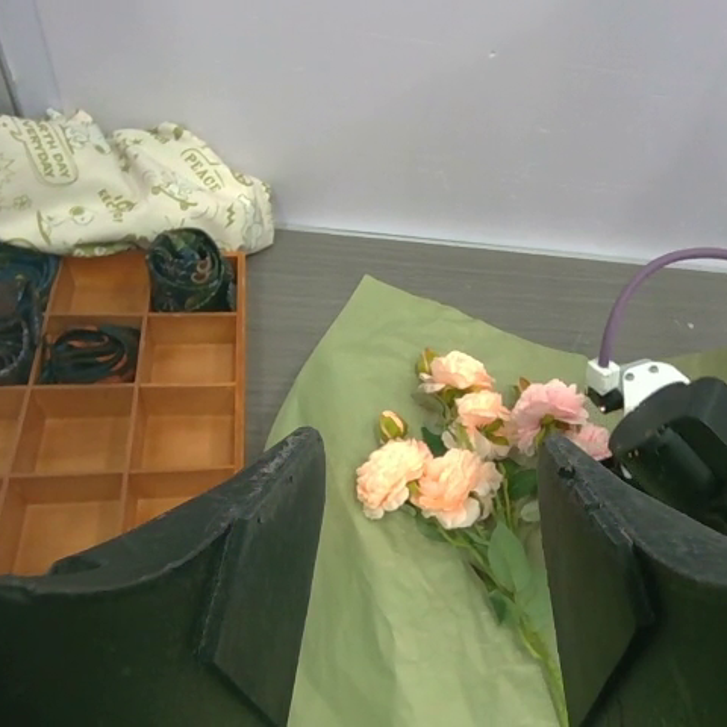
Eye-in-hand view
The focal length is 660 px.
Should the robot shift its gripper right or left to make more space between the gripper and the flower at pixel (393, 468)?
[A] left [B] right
B
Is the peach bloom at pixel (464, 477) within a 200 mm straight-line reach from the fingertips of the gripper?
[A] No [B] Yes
A
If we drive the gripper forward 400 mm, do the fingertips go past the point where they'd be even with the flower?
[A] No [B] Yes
B
